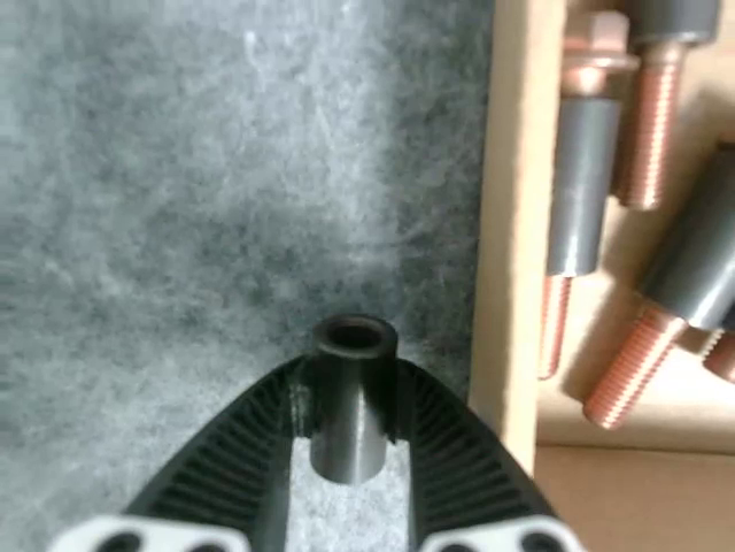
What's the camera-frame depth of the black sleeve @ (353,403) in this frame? 11 cm
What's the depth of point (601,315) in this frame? 13 cm
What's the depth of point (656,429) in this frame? 13 cm
